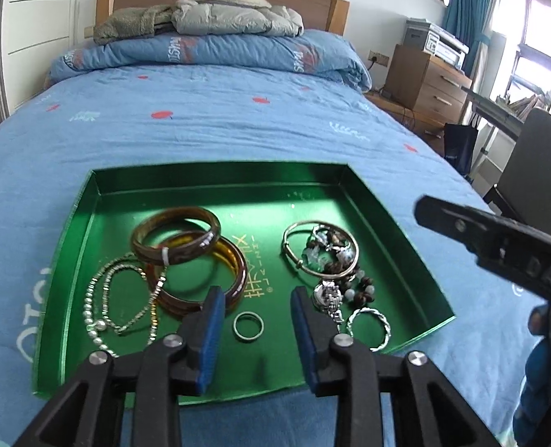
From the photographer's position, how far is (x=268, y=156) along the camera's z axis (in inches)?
13.77

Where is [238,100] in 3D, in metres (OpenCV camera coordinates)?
(-0.081, -0.285, 0.535)

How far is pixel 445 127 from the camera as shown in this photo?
4.507 ft

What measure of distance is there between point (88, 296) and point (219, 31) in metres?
1.11

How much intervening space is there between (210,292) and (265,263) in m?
0.10

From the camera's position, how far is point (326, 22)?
1.19 meters

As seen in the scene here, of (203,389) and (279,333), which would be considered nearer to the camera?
(203,389)

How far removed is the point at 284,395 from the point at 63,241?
19.2 cm

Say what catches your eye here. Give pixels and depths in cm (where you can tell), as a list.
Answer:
- pearl necklace (96, 315)
- blue bedspread (220, 121): 41.6 cm
- thin chain (125, 299)
- thin silver bangle (290, 245)
- small silver ring (248, 326)
- green tray (84, 237): 18.0 cm

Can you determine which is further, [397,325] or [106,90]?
[106,90]

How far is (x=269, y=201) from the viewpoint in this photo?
0.883 ft

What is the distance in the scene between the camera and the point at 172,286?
0.17 metres

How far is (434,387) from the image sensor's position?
52mm

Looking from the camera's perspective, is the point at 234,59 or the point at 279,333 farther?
the point at 234,59

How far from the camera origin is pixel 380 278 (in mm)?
220

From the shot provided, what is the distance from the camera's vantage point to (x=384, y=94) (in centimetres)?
145.9

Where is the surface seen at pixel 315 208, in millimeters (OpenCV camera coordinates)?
(44, -16, 276)

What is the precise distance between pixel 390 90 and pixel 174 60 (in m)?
1.46
